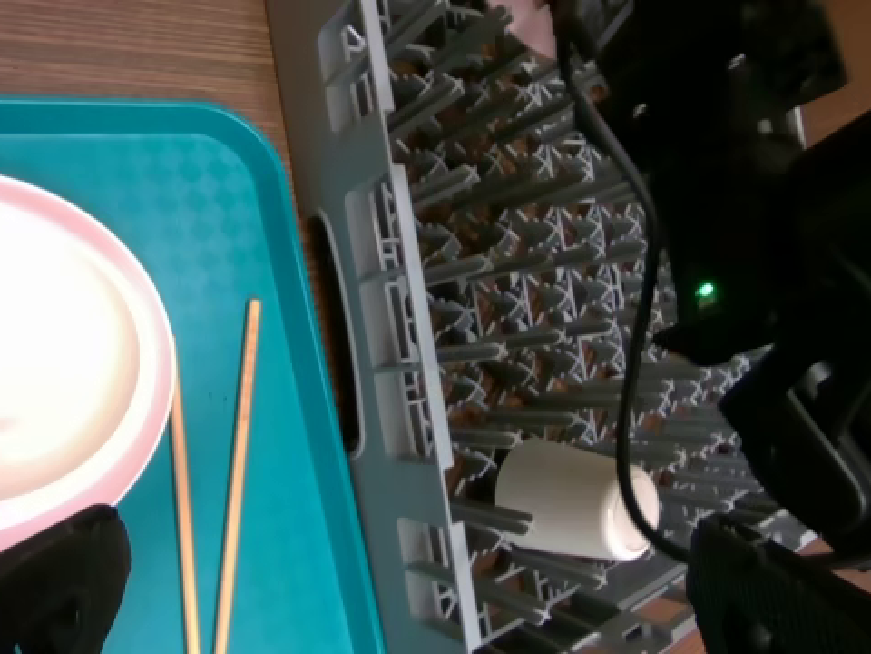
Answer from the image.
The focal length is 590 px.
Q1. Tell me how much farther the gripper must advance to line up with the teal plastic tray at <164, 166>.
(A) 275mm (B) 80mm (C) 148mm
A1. A

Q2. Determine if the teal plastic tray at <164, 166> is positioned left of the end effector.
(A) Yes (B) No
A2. A

